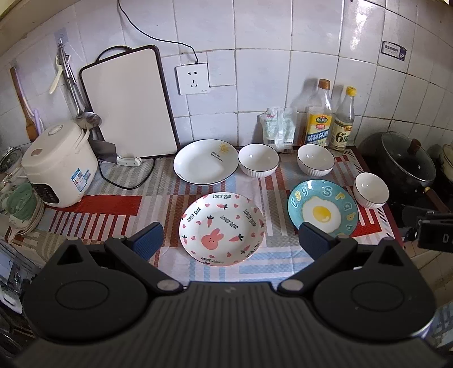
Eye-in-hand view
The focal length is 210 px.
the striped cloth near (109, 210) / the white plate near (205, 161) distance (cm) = 34.1
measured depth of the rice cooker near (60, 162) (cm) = 46.8
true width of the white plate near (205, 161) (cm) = 20.0
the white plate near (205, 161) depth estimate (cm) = 67.4
